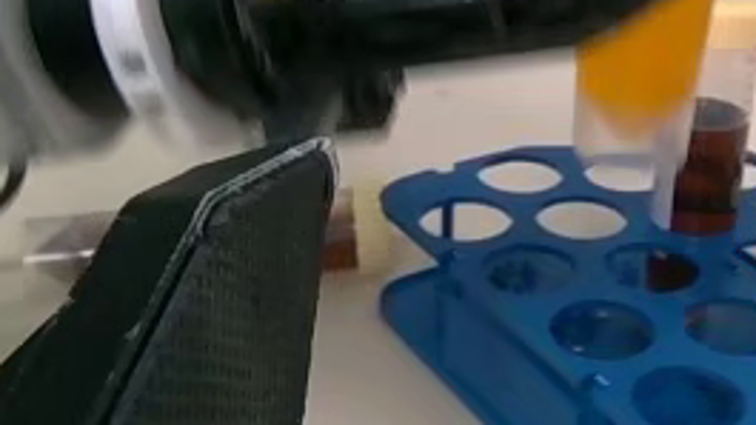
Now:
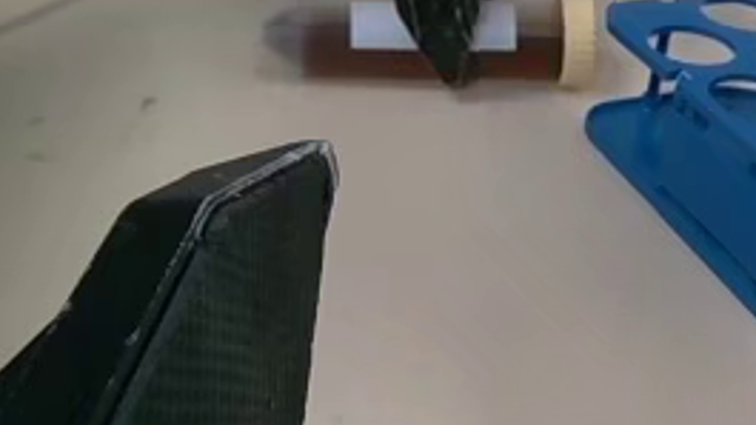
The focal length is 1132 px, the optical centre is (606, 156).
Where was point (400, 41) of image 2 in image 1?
hidden
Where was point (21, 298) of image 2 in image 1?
out of view
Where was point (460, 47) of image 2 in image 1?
hidden
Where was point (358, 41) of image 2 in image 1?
hidden
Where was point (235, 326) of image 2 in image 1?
on the gripper
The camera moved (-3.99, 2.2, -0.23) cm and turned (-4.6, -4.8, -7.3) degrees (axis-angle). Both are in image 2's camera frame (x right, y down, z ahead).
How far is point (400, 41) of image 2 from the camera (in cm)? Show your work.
Same point in image 1: hidden, so can't triangulate
Depth ≈ 37.2 cm
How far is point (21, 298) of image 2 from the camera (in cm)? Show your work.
Same point in image 1: out of view, so can't triangulate
Depth ≈ 27.7 cm
